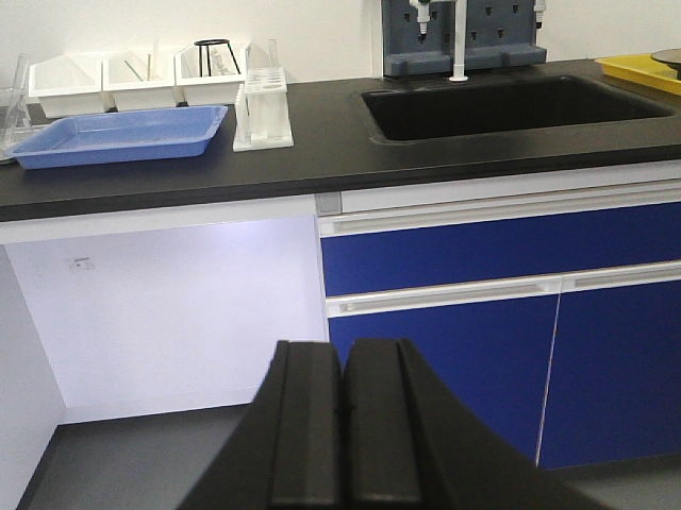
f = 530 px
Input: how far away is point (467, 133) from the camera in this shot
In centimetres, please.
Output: 126.9 centimetres
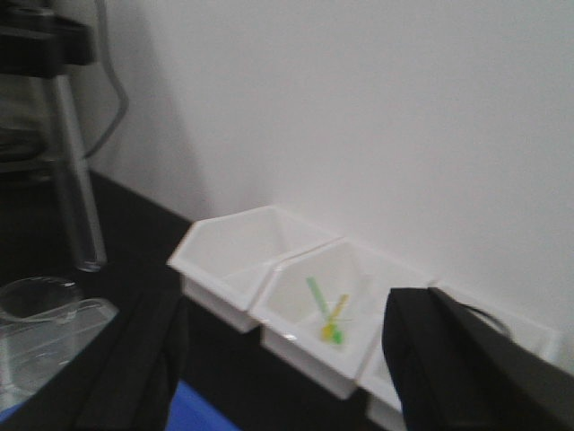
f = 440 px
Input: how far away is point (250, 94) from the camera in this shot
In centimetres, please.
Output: 82.4 centimetres
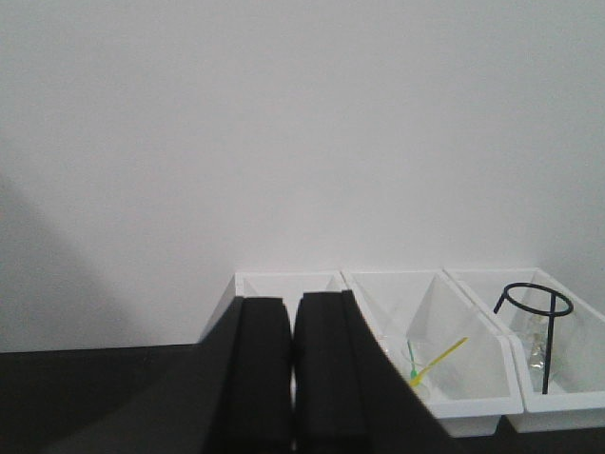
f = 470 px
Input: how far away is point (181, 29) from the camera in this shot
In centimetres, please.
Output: 55.0 centimetres
